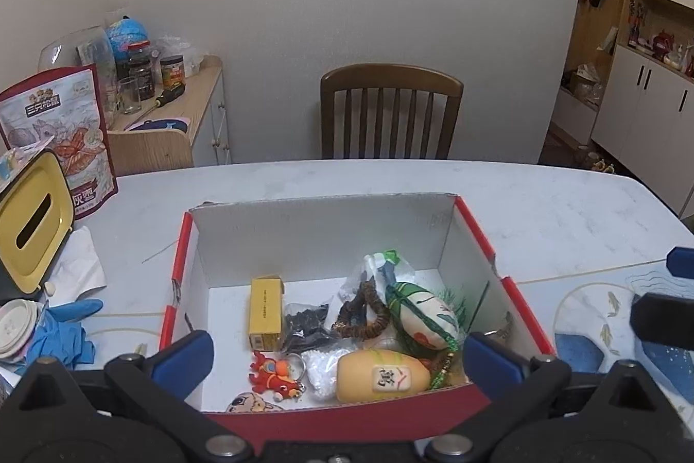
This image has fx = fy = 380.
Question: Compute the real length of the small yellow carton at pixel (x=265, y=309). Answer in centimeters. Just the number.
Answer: 7.0

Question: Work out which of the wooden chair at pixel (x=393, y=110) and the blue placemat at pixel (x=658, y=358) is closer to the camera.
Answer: blue placemat

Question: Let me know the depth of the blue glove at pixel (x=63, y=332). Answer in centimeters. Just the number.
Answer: 27.9

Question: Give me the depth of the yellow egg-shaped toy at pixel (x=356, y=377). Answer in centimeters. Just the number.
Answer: 25.1

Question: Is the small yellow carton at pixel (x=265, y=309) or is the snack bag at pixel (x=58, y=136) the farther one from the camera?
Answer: snack bag

